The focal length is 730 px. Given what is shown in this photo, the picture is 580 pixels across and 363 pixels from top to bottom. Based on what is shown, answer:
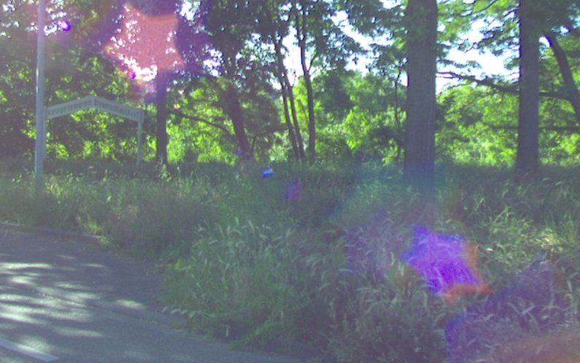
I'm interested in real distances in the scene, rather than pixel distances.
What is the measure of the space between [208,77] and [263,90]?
597 centimetres

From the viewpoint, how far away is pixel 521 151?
1485cm

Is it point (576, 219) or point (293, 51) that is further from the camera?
point (293, 51)

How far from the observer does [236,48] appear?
54.9 ft

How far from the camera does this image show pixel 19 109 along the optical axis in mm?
28549

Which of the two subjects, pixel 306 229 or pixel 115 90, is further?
pixel 115 90

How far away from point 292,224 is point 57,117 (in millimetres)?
19707

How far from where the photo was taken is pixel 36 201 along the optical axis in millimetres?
10832

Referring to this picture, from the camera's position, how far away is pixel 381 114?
25144 millimetres

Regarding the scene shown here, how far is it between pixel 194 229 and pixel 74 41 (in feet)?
36.4

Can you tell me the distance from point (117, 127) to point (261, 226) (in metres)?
22.5

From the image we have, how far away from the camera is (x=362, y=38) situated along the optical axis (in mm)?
28159

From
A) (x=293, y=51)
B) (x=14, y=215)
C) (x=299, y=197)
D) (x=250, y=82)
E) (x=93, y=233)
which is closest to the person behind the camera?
(x=299, y=197)

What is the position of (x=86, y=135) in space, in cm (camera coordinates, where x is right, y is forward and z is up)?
(-790, 2734, 168)

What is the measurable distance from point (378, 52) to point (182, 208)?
581 inches

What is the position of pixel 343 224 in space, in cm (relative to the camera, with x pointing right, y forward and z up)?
(51, 743, -40)

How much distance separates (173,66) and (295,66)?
6.28m

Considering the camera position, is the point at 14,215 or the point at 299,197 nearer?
the point at 299,197

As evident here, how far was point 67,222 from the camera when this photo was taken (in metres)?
9.95

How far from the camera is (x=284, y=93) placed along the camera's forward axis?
78.2 feet

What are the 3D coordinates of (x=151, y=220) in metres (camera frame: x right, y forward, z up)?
(-1.73, 8.95, -0.47)

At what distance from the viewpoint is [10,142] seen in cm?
2908

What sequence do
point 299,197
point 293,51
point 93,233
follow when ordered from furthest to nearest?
point 293,51
point 93,233
point 299,197
